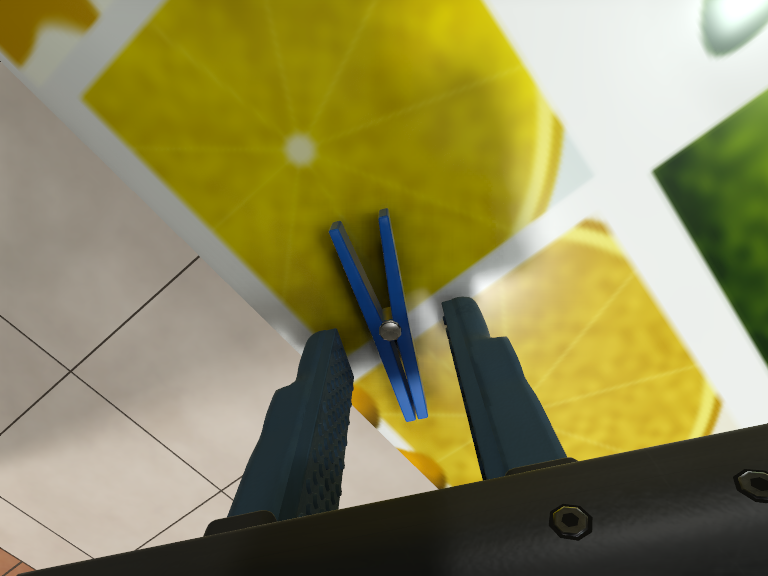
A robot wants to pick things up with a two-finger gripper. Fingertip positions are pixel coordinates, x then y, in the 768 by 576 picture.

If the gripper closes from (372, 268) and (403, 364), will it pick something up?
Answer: No

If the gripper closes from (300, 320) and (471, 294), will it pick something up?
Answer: Yes

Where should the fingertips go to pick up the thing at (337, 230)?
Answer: [[335, 327], [443, 309]]

